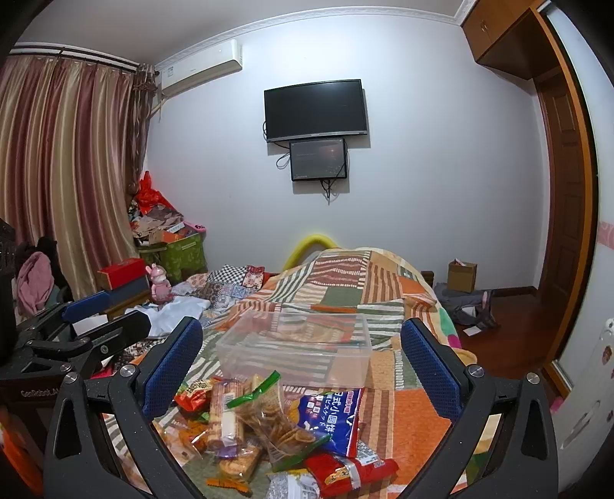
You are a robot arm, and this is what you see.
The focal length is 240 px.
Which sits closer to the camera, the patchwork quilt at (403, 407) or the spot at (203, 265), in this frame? the patchwork quilt at (403, 407)
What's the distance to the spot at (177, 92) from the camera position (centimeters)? 167 cm
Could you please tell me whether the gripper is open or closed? It is open.
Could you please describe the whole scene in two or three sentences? A bedroom with pale walls is seen from behind a black gripper with blue pads, and a bed with a colourful patchwork cover fills the middle. On the bed are a clear plastic bin and a pile of packaged snacks. Two dark screens hang on the far wall, with striped curtains and an air conditioner to the left and a wooden door to the right.
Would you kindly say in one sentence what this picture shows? It shows a robotic gripper facing a bed in a home bedroom, with packaged snacks and a clear plastic container laid out on the patchwork cover.
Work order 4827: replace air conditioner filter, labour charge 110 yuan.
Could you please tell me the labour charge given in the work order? 110 yuan
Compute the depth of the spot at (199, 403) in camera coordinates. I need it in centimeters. 27 cm
